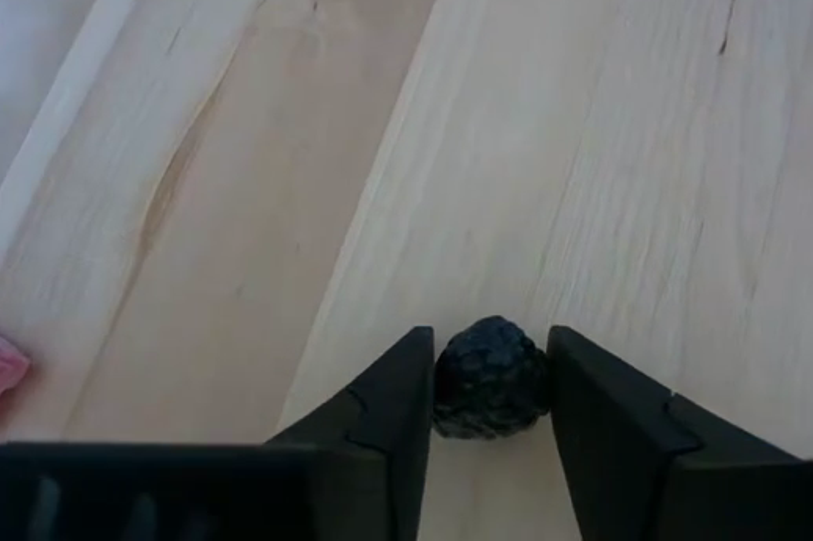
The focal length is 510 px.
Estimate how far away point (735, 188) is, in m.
0.122
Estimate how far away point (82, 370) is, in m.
0.120
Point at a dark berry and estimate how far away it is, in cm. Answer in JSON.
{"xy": [490, 377], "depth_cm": 9.8}
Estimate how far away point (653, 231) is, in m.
0.121
